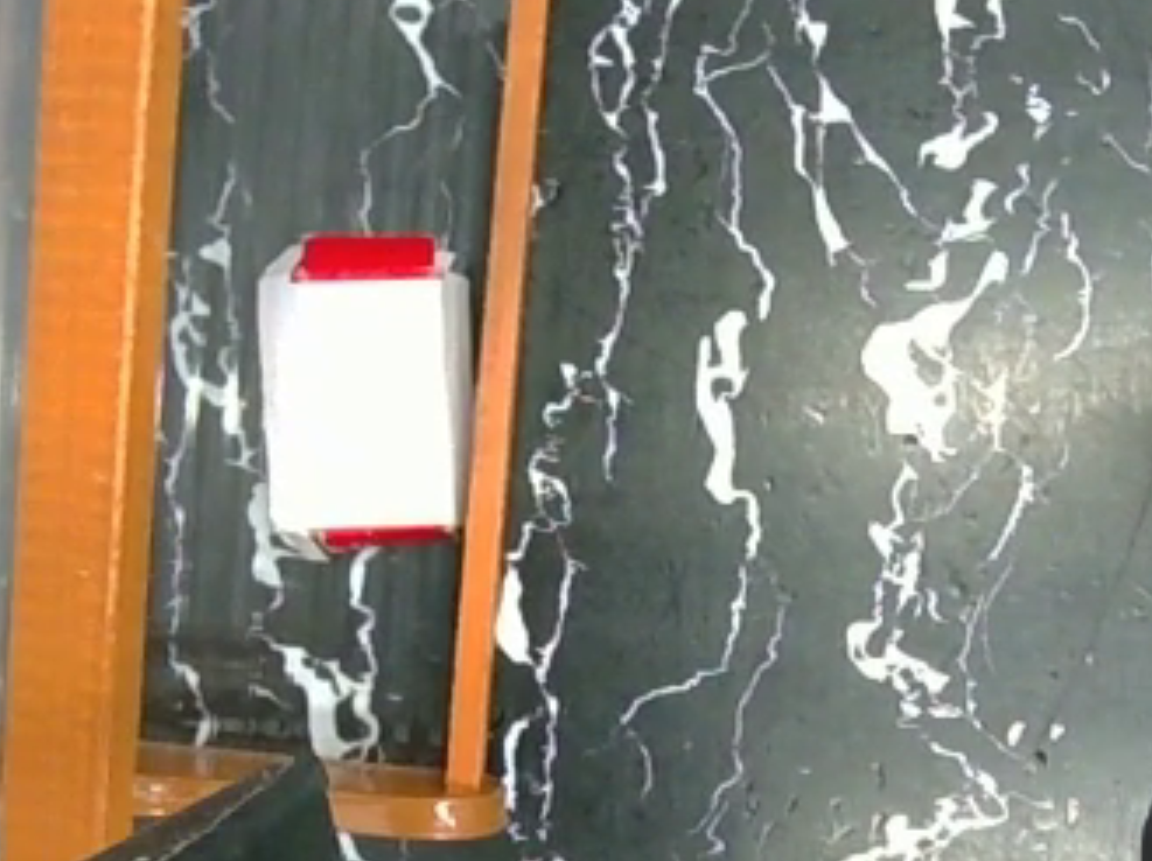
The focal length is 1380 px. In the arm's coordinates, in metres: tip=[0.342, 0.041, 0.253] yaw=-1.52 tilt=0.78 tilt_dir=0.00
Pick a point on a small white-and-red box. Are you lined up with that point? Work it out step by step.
Small white-and-red box: pixel (362, 316)
Where the gripper would land if lowered vertically: (704, 616)
Gap right in the image ≈ -0.088 m
Gap up in the image ≈ 0.080 m
Image right, in the arm's axes = (cos(yaw), sin(yaw)) = (cos(-1.52), sin(-1.52)) = (0.051, -0.999)
Image up, in the arm's axes = (-sin(yaw), cos(yaw)) = (0.999, 0.051)
Move = gap right · image right + gap up · image up = -0.088 · (0.051, -0.999) + 0.080 · (0.999, 0.051) = (0.075, 0.092) m
Target = tip + move = (0.342, 0.041) + (0.075, 0.092) = (0.417, 0.133) m
Distance to move = √(0.075² + 0.092²) = 0.119 m
Lined up (within 0.02 m)? 0.119 ≥ 0.02, so no
